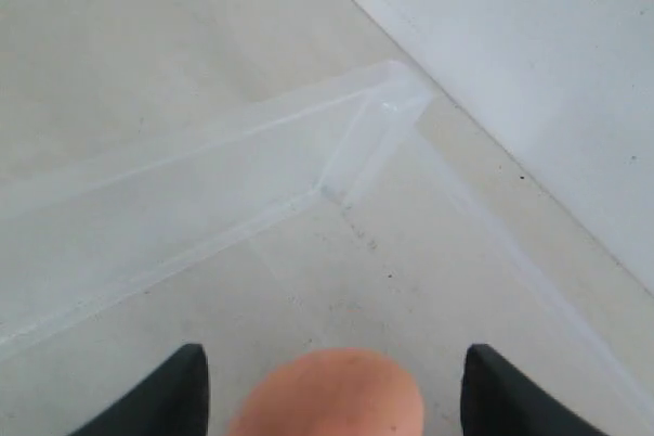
**How far should the hand move laterally to line up with the brown egg located at (326, 428)?**
left: 0.4 centimetres

**Determine the vertical component, in the gripper camera image, of the brown egg located at (326, 428)'s offset from the gripper's pointing line.**
down: 2.3 centimetres

**How far ahead of the fingertips, along the gripper's axis, is the brown egg located at (326, 428)?**
1.2 centimetres

